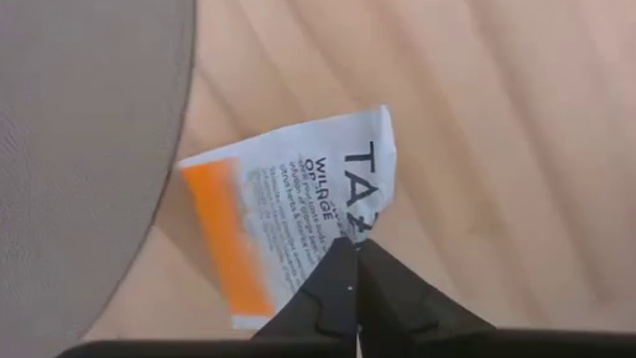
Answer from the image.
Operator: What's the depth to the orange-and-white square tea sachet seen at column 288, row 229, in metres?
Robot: around 0.122 metres
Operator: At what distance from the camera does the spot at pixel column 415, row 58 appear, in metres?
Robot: around 0.142 metres
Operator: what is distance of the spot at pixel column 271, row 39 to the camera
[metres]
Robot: around 0.136 metres
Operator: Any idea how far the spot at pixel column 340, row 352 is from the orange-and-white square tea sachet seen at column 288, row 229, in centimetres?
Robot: around 8.7 centimetres
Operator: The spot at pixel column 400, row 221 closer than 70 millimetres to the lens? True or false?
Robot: false
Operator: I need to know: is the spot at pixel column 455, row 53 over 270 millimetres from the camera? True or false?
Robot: false
